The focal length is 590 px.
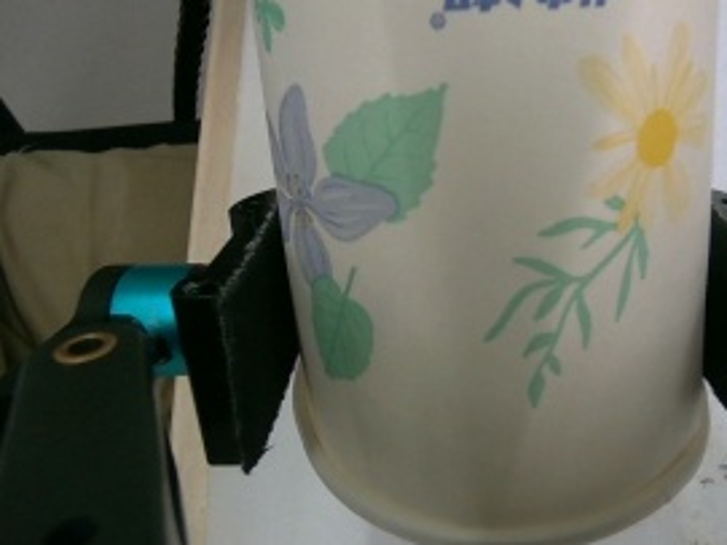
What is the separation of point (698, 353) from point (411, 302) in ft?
0.155

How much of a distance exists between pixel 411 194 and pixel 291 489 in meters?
0.136

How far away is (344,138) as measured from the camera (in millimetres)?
72

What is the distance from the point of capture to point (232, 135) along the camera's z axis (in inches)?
9.17

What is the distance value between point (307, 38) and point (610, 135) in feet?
0.125

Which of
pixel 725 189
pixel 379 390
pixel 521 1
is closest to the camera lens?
pixel 521 1

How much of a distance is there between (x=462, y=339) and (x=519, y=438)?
0.054 feet

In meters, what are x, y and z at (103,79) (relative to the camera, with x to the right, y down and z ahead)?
(-0.458, -0.345, 1.093)

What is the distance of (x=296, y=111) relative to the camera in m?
0.076

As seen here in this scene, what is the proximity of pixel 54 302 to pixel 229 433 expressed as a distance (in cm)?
26.0

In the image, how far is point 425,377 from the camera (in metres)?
0.078

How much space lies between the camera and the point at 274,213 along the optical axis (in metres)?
0.100

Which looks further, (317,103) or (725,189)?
(725,189)

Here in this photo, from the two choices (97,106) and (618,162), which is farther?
(97,106)

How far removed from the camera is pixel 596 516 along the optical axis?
80 mm

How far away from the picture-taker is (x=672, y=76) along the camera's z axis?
2.60 inches

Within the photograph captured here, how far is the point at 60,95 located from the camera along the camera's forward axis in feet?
3.555

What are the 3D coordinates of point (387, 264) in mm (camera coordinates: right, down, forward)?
(3, -1, 75)

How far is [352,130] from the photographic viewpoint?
0.071 meters

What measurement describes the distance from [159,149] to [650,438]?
0.331 meters

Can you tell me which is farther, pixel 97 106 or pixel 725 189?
pixel 97 106

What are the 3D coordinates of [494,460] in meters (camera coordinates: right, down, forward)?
(0.018, 0.026, 0.079)

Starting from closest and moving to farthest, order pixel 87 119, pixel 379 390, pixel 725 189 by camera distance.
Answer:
pixel 379 390, pixel 725 189, pixel 87 119
